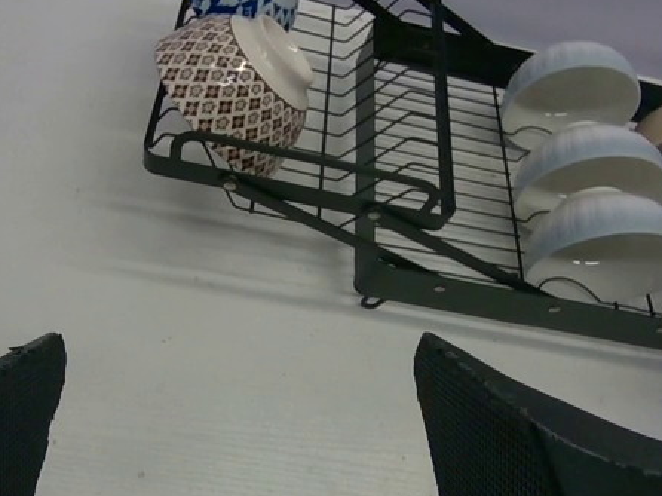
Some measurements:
1. Checking: how far is the cream bowl at pixel (613, 242) from my camera right now in inches? A rough figure will do. Leave out the unit.
17
2. What gripper opening do I need for the brown patterned bowl at pixel (233, 72) in inches? A rough figure will do. Leave out the unit.
4
3. At what distance from the camera does the brown patterned bowl at pixel (233, 72) appear in inches? A rough figure will do. Leave out the unit.
13
